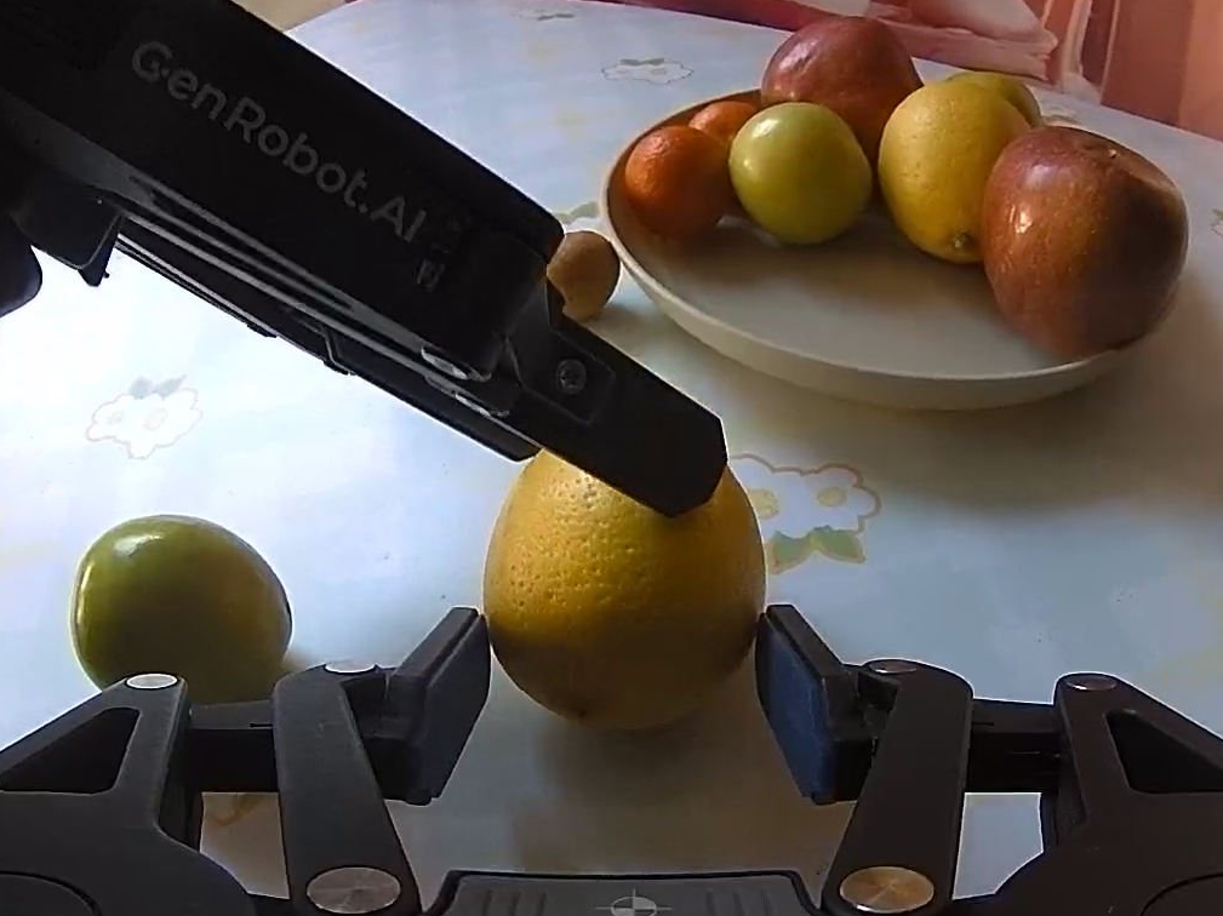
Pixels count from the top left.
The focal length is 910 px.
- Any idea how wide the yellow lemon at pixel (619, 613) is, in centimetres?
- Looks like 4.2 cm.
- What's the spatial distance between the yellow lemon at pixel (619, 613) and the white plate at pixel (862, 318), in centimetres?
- Somewhere around 17.5 cm.
